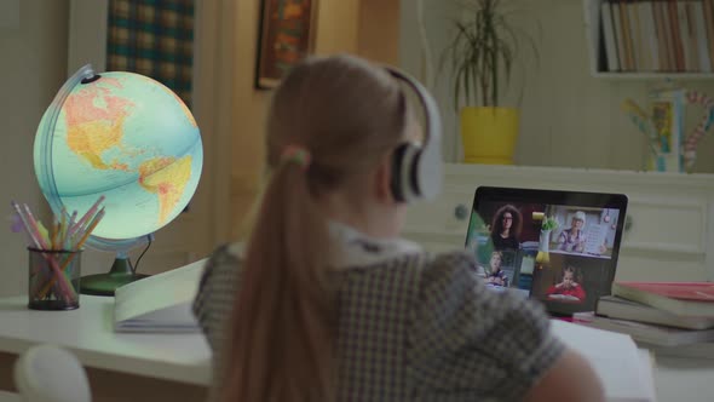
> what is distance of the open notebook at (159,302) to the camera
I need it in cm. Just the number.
216.0
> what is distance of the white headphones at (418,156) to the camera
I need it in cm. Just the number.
181.6
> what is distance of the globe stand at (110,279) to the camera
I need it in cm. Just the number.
258.5
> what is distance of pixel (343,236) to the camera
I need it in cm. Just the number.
175.9
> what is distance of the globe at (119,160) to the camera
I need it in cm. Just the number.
254.9
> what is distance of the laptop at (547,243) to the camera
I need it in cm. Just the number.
259.4
